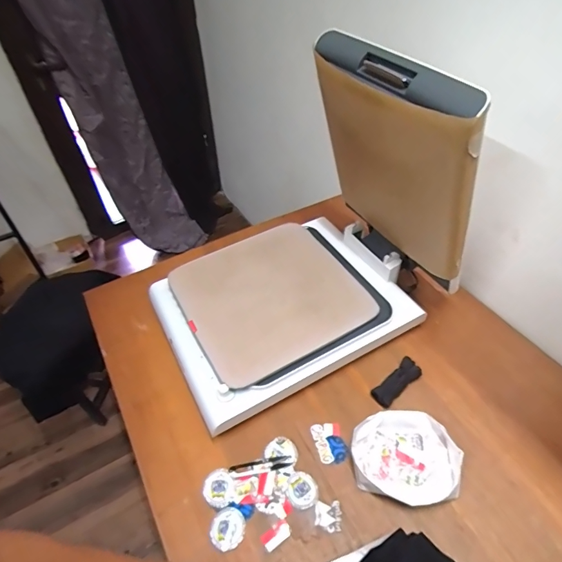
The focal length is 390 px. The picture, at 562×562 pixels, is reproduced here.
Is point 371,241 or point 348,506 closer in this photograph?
point 348,506

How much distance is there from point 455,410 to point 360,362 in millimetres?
222

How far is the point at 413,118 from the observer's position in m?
0.629

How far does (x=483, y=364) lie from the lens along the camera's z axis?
928 millimetres

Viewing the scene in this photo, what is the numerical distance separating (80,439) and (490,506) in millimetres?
1513

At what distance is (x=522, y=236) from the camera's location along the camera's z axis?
0.905 metres

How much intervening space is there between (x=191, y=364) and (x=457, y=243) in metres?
0.613

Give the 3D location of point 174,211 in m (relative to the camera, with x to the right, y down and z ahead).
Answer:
(-0.712, -0.465, 2.621)

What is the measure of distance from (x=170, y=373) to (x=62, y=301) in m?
0.647

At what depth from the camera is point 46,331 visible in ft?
4.365

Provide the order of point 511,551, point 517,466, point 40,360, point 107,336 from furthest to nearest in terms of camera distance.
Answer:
point 40,360
point 107,336
point 517,466
point 511,551

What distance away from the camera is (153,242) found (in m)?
2.416

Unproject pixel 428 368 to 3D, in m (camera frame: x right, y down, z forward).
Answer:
(0.342, 0.203, 0.901)

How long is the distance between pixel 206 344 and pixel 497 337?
2.369 feet

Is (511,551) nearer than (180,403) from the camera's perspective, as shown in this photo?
Yes

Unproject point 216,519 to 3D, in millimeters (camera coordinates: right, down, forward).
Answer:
(-117, 431, 706)

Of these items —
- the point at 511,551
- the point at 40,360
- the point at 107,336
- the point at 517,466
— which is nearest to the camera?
the point at 511,551

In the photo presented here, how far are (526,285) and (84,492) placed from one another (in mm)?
1643

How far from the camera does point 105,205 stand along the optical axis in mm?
2297

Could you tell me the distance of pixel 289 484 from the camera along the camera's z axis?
0.741m

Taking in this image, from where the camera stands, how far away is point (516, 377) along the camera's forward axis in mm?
916

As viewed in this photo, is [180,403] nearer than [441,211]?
No

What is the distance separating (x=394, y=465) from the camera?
2.481 feet
